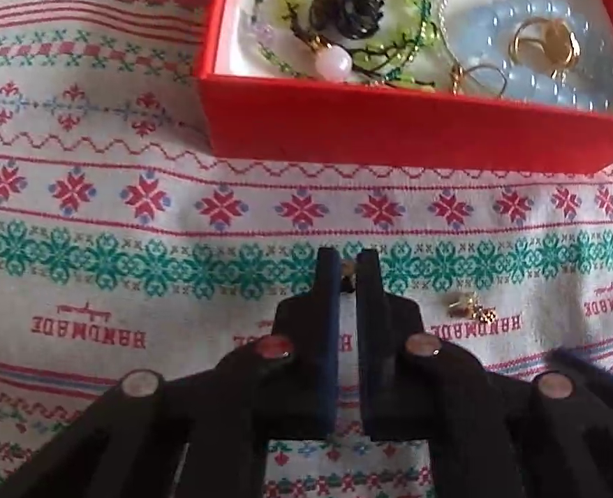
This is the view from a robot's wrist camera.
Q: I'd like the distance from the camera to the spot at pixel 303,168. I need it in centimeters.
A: 15.7 centimetres
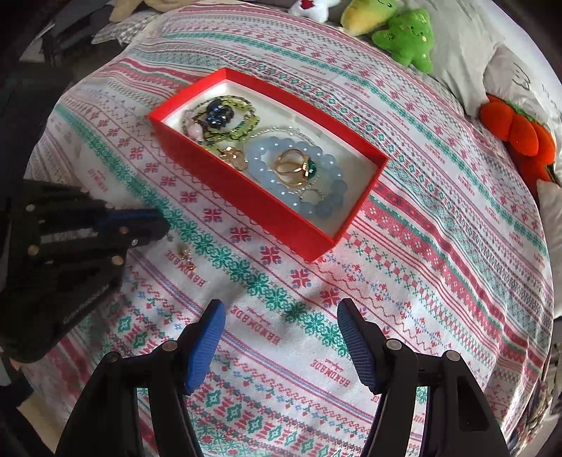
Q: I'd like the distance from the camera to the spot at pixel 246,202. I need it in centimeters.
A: 15.0 centimetres
